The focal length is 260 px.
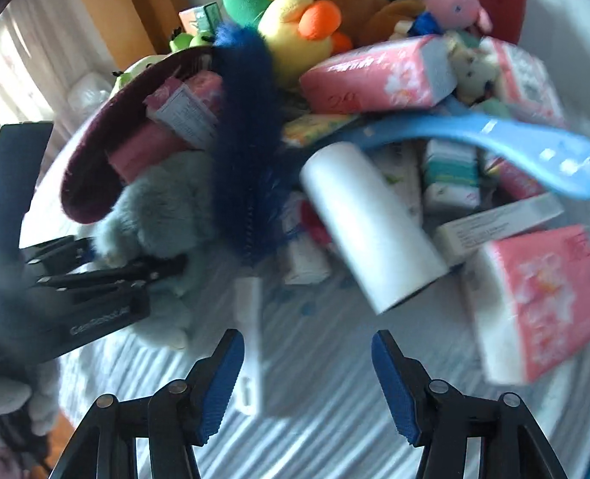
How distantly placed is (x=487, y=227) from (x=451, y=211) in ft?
0.101

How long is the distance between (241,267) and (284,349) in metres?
0.068

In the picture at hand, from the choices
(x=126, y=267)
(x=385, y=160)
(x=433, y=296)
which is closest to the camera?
(x=126, y=267)

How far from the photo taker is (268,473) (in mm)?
120

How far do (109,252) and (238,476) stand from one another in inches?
6.69

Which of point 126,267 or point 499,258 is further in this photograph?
point 126,267

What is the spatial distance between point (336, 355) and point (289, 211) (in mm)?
97

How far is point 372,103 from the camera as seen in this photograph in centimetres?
17.6

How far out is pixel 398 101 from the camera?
16.0 centimetres

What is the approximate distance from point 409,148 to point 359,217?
0.360 feet

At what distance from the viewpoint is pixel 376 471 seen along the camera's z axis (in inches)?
4.32

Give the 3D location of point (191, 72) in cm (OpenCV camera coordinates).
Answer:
(-9.3, -15.2, 18.8)

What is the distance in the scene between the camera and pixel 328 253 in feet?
0.575

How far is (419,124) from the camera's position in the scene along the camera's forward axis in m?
0.166

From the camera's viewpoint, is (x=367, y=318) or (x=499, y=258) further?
(x=367, y=318)

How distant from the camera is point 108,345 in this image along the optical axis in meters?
0.181

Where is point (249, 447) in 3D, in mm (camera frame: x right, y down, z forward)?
(-32, 133, 130)

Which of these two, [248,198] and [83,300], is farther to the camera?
[248,198]

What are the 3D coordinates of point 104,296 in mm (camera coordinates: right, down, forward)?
(-103, 27, 112)

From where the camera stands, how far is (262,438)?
0.133 meters

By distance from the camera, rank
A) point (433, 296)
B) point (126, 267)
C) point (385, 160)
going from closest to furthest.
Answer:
1. point (126, 267)
2. point (433, 296)
3. point (385, 160)

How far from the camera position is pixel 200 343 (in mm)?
170

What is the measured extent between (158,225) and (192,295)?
6.6 cm
